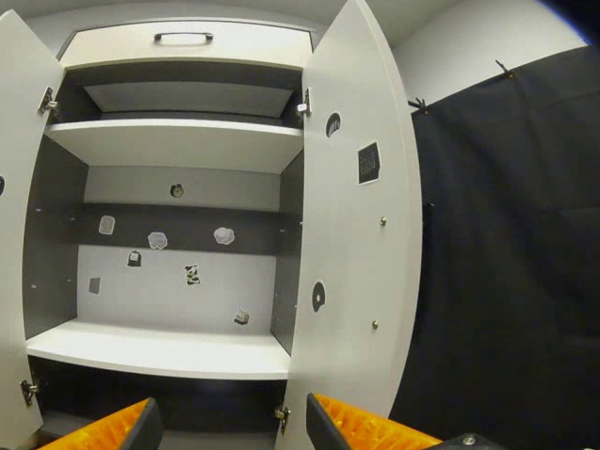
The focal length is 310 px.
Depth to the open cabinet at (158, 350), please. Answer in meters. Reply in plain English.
The depth is 0.459 m.
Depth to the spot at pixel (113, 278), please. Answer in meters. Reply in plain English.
The depth is 0.617 m.
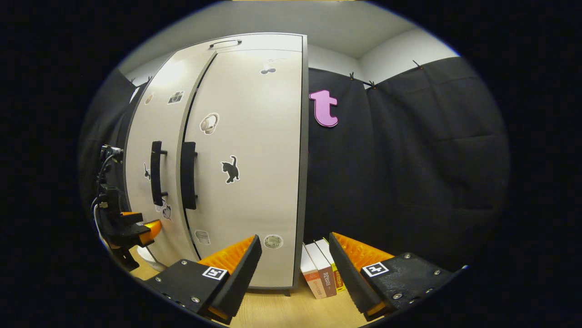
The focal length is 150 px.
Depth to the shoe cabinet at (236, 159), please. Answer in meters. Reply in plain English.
The depth is 0.257 m.
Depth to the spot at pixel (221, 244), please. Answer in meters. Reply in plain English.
The depth is 0.248 m.
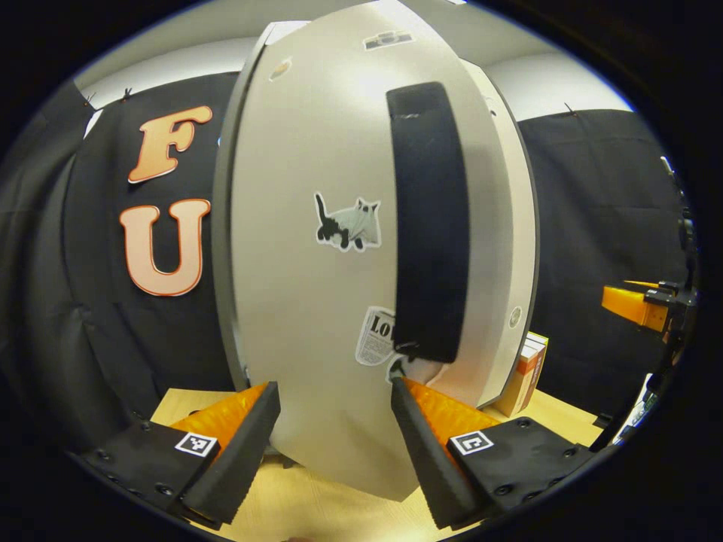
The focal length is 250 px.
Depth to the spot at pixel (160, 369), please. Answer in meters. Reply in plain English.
The depth is 0.602 m.
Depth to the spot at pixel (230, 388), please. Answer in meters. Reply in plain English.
The depth is 0.730 m.
